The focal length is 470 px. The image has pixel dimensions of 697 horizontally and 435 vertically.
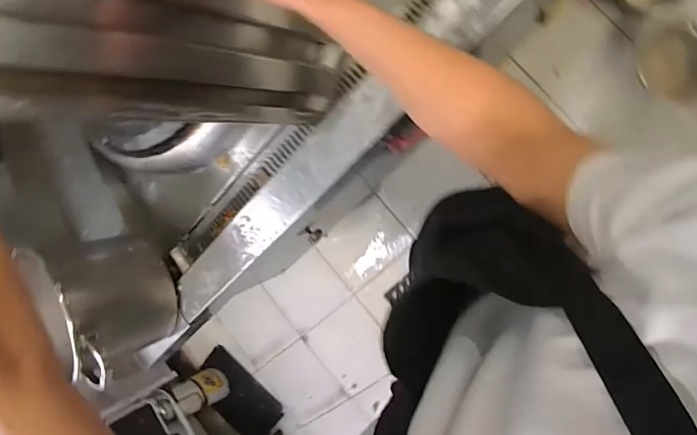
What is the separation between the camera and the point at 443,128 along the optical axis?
1.246 feet

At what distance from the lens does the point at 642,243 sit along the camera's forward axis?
0.197 metres

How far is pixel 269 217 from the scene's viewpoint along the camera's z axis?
77.9cm

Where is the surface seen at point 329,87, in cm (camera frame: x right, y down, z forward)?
(-3.1, -20.9, 74.3)

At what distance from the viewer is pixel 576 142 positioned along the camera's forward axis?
329mm

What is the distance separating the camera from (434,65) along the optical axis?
35.6 cm

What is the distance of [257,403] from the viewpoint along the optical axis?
1.957 meters

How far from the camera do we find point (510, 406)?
0.208 m

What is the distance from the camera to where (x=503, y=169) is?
364mm

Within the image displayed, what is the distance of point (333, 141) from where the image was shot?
681mm
